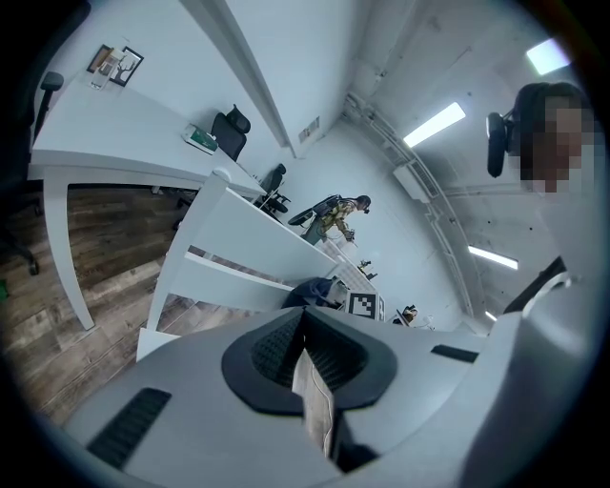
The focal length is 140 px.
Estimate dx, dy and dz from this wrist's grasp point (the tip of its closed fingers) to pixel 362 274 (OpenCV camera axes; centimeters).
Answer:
(76.6, 39.7, 165.8)

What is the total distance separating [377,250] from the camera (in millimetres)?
3239

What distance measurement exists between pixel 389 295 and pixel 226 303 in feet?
13.846

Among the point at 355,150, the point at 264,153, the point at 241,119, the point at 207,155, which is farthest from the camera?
the point at 355,150

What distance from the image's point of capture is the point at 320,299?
314 millimetres

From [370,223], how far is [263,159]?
8.590ft

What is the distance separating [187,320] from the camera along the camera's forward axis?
0.603 m

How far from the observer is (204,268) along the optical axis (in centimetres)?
20.6

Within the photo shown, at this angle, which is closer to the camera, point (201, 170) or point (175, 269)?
point (175, 269)

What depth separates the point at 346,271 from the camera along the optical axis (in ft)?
5.786

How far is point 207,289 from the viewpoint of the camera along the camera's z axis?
8.98 inches

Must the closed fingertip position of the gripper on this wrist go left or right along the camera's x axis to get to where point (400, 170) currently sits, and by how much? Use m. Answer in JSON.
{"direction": "right", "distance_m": 1.986}

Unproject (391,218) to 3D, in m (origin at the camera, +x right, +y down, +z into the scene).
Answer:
(2.092, -0.520, 3.088)

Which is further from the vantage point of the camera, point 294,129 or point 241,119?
point 294,129

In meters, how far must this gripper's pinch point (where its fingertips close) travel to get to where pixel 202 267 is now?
0.196

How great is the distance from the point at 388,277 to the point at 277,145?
12.703ft

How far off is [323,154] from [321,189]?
81.4cm

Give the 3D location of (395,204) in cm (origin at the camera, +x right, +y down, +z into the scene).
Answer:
(217.9, -86.0, 302.2)

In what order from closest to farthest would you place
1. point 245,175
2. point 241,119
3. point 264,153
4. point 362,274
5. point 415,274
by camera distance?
point 245,175 < point 241,119 < point 362,274 < point 264,153 < point 415,274

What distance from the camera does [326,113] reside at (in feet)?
7.098

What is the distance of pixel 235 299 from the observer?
0.274 metres

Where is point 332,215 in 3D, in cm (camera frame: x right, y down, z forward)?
(39.4, -33.8, 192.1)

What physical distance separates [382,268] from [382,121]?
10.626ft

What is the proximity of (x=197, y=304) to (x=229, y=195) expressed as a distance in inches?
35.84

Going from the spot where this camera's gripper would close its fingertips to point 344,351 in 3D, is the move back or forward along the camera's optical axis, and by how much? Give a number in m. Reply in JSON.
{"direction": "back", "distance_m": 0.039}

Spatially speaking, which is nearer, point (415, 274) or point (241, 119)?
point (241, 119)

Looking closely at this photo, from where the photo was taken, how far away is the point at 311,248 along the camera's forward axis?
0.954 feet
